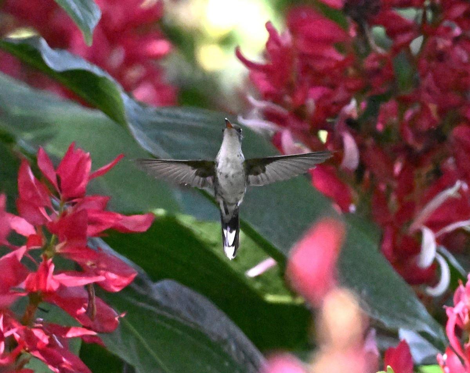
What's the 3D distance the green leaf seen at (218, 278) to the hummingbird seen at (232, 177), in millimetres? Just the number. 113
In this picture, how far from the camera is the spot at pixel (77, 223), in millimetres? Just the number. 527
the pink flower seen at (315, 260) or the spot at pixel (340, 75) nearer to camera pink flower seen at (315, 260)
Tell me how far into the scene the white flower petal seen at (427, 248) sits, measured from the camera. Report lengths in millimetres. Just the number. 690
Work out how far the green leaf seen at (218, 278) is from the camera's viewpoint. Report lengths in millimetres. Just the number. 705
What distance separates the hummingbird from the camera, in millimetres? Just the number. 615
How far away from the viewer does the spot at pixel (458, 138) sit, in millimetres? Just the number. 715
